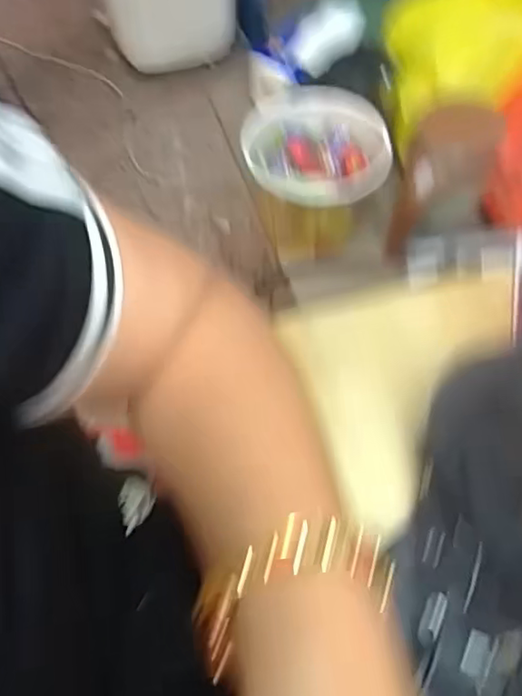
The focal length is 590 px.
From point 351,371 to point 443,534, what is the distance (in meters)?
0.13

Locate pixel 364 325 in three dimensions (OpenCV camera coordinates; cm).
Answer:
(7.3, -1.4, 42.1)

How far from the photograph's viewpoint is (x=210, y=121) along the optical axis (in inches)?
59.00

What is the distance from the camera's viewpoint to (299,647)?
14.1 centimetres

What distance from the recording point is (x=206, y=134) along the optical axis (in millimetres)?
1481

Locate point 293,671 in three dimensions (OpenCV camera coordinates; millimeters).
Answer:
(8, 78, 138)

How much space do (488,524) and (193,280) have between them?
7.92 inches

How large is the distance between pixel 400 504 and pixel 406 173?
453mm

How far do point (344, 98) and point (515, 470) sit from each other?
476mm

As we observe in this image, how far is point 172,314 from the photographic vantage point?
0.25 meters

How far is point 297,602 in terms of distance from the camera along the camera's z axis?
14.8 cm

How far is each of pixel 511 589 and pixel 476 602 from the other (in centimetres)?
1.9

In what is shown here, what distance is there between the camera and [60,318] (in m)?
0.19

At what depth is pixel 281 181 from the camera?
0.59m

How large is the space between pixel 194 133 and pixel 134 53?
30.5cm

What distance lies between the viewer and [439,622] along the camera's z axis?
306mm

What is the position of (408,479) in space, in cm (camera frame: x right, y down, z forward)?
(9.0, 8.2, 35.9)

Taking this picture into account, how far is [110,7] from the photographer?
1441 millimetres
